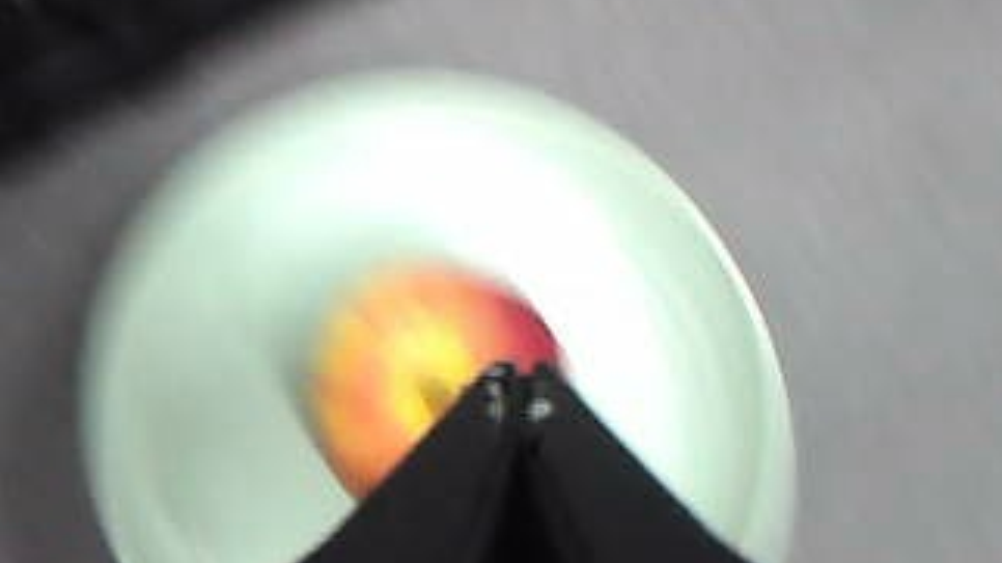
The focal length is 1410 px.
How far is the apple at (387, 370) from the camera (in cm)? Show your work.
Physical span ≈ 6.4 cm
Endpoints: (316, 421), (503, 287)
Apparent span = √((503 − 316)² + (421 − 287)²) = 230 px
Depth = focal length × physical span / apparent span = 1410 × 6.4 / 230 = 39.2 cm
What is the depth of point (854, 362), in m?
0.46
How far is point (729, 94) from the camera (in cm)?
50.7
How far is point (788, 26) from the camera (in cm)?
52.4
